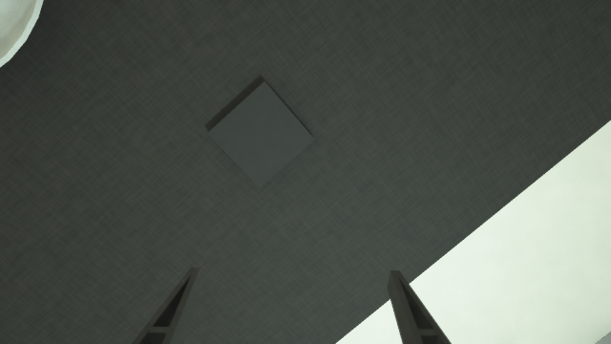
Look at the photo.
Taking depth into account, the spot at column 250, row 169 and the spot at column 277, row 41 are 90 mm apart.
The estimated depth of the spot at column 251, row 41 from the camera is 232 mm.
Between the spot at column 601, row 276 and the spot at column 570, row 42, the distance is 1623 mm.
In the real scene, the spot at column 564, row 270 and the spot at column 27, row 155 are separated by 1731 mm, point to point.
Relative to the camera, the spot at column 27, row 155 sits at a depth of 231 mm.
